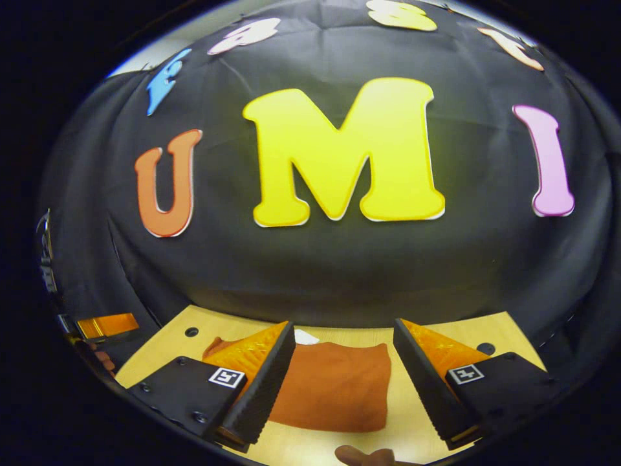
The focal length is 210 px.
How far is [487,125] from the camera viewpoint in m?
0.225

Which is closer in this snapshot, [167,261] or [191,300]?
[167,261]

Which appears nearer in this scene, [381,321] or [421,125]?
[421,125]

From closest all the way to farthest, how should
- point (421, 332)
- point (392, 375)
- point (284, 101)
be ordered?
point (421, 332), point (392, 375), point (284, 101)

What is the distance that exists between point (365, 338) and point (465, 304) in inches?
10.48

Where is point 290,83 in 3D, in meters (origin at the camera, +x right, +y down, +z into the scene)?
(-0.054, -0.325, 0.305)

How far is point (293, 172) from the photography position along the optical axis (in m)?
0.351

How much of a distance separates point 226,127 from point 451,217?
1.597ft

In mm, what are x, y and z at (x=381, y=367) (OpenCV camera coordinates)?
(116, 274, 284)

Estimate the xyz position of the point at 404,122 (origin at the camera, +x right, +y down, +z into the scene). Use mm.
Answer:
(144, -207, 271)

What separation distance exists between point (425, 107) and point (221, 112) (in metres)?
0.408

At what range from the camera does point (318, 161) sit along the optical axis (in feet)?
1.091

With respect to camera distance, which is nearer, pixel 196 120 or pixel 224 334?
pixel 196 120

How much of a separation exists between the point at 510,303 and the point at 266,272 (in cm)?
63.9

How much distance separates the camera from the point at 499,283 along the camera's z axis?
32.8cm

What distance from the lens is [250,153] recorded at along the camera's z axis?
364 millimetres

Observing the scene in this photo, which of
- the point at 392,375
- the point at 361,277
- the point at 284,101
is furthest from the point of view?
the point at 361,277

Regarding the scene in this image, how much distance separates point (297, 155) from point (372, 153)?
5.03 inches

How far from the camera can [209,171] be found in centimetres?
39.9

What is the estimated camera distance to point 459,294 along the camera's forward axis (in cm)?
36.7

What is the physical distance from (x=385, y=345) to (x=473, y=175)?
0.414 metres

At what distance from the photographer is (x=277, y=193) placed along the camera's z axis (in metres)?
0.370

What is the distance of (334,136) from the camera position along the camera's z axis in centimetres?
31.2
